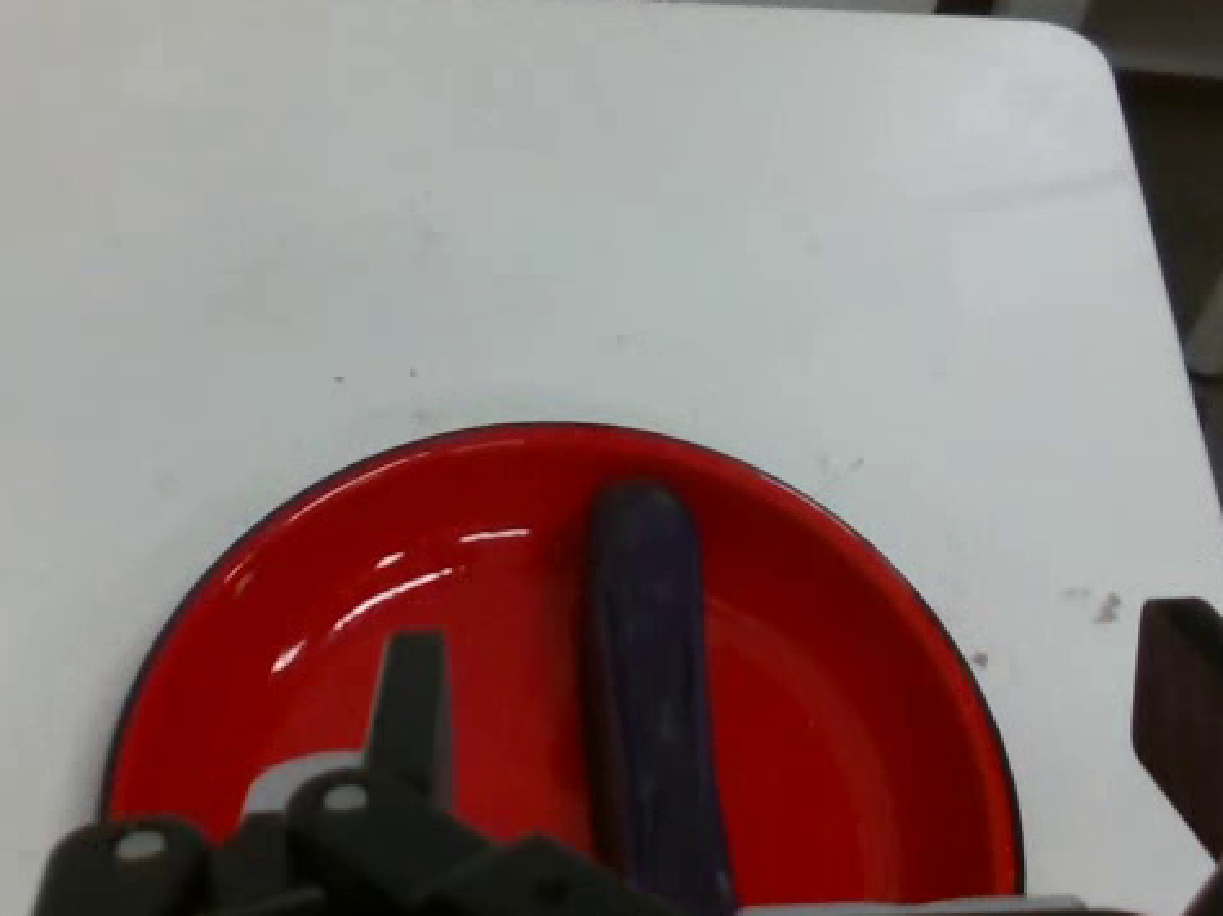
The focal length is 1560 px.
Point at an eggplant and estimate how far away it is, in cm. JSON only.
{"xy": [654, 674], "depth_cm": 42.8}
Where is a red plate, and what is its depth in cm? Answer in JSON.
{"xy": [873, 710], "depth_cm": 45.1}
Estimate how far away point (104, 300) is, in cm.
55.6
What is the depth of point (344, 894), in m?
0.127
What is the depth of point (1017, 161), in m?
0.612
